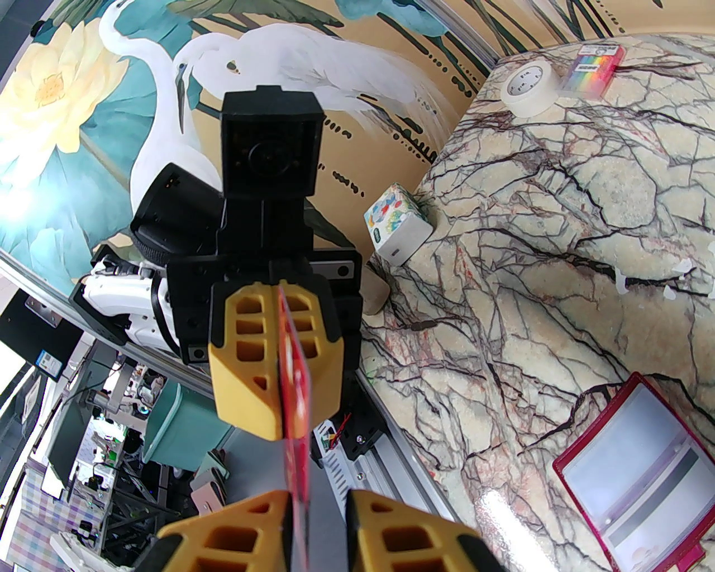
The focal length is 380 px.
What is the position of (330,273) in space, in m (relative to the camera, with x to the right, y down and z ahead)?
(0.004, -0.008, 0.201)

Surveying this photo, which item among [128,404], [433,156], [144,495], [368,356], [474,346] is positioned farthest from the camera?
[144,495]

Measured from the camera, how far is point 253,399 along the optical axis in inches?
4.85

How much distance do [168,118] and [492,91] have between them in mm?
642

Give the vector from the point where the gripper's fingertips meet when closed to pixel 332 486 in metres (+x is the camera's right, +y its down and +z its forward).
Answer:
(0.011, 0.217, 0.366)

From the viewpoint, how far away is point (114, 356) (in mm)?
841

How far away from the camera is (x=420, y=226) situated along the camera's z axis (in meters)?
0.571

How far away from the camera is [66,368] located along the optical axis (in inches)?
30.11

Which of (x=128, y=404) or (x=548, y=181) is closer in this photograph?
(x=548, y=181)

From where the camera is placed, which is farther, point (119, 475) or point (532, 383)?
point (119, 475)

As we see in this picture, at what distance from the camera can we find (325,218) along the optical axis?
759mm

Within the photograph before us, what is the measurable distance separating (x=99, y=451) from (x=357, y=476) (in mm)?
4054

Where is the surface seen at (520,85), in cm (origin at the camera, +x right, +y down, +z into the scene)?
(32.3, -33.2, 47.5)

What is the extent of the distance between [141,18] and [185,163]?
355 millimetres

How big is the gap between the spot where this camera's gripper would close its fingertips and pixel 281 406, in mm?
37

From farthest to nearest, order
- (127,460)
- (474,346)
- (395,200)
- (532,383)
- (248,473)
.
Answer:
(127,460)
(248,473)
(395,200)
(474,346)
(532,383)

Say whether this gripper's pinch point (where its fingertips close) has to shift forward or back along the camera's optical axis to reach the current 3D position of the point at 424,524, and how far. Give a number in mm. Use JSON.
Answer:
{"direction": "back", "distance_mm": 23}

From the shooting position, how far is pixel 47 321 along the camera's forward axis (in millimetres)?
759

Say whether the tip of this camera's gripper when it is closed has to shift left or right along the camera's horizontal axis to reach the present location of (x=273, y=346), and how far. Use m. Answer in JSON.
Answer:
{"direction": "left", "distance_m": 0.020}

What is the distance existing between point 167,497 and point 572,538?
12.375 feet

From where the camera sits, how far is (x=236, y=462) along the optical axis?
2.475 feet

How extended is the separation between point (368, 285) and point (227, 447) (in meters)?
0.548

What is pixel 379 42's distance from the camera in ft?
2.169

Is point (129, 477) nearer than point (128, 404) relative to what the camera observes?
No

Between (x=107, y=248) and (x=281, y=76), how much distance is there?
0.476 m

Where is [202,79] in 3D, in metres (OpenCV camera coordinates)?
(-0.234, -0.408, 0.615)

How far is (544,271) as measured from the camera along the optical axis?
0.347 metres
